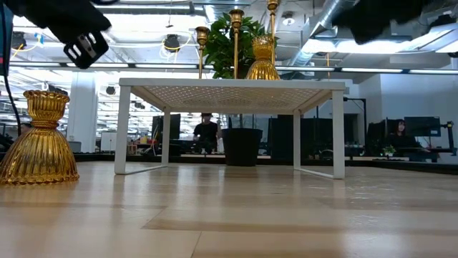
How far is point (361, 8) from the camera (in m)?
0.271
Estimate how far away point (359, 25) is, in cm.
28.9
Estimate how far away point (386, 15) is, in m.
0.265
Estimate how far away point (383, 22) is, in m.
0.290
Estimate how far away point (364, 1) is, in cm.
26.9
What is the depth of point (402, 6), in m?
0.260
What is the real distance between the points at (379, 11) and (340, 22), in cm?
4.1
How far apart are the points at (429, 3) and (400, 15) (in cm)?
3.8
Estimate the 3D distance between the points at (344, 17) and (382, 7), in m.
0.040
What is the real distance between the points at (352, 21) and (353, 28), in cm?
11.0
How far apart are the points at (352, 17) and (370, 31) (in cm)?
11.3
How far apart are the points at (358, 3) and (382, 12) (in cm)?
2.8
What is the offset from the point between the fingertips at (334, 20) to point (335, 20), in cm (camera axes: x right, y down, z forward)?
0.0, 0.1, -0.3
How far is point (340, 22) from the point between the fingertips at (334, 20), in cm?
0.9
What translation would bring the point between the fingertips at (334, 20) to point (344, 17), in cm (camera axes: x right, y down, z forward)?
0.9, 0.0, -0.6
